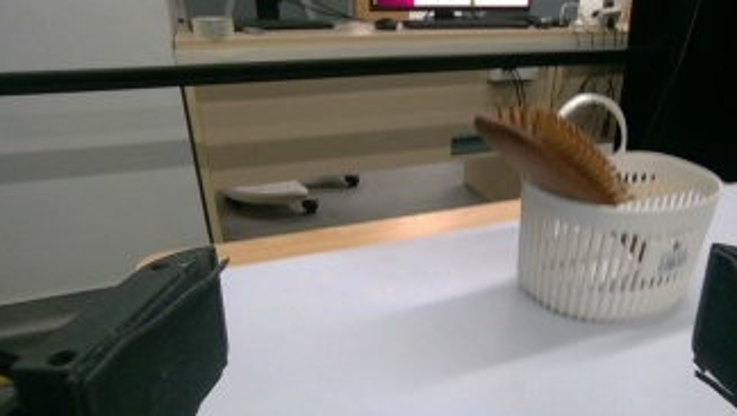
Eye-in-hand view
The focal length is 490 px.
[request] What is the depth value of the basket?
[reply] 0.34 metres
